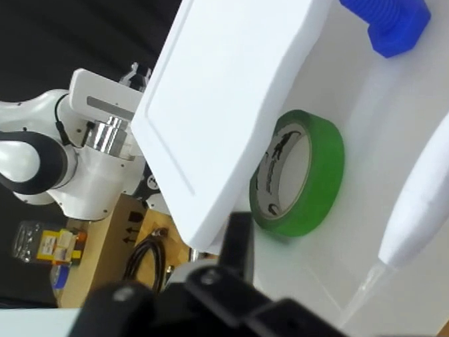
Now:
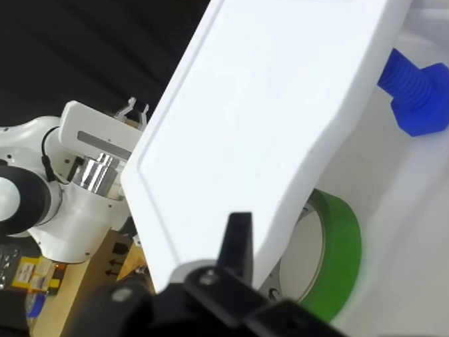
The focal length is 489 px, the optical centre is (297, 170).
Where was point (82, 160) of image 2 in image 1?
[93, 124]
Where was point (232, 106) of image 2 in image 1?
[223, 44]
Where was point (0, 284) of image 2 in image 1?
[26, 258]
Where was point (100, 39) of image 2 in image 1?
[100, 19]
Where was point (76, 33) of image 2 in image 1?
[77, 14]
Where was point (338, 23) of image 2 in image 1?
out of view
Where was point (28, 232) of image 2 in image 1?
[49, 194]
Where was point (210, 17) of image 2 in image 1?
out of view
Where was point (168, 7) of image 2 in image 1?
out of view
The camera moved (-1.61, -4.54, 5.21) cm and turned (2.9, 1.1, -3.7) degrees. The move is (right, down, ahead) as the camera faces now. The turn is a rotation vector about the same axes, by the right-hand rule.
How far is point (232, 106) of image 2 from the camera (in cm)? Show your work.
In image 1: (223, 44)
Lens distortion: small
With the camera's turn undone = (223, 44) rotated by (-2.9, -1.1, 3.7) degrees = (222, 65)
Parallax in y = 65 - 106 = -41 px
Pixels from centre = 65 - 170 = -105 px
Depth = (focal length · move down - pixels from centre · move ahead) / parallax = (489 · (-4.54) - (-105) · 5.21) / (-41) = (-2220.06 - (-547.05)) / (-41) = -1673.01 / (-41) = 40.8 cm
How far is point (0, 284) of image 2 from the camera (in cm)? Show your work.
In image 1: (26, 258)
Lens distortion: small
With the camera's turn undone = (26, 258) rotated by (-2.9, -1.1, 3.7) degrees = (5, 266)
Parallax in y = 266 - 284 = -18 px
Pixels from centre = 266 - 170 = 96 px
Depth = (focal length · move down - pixels from centre · move ahead) / parallax = (489 · (-4.54) - 96 · 5.21) / (-18) = (-2220.06 - 500.16) / (-18) = -2720.22 / (-18) = 151.1 cm
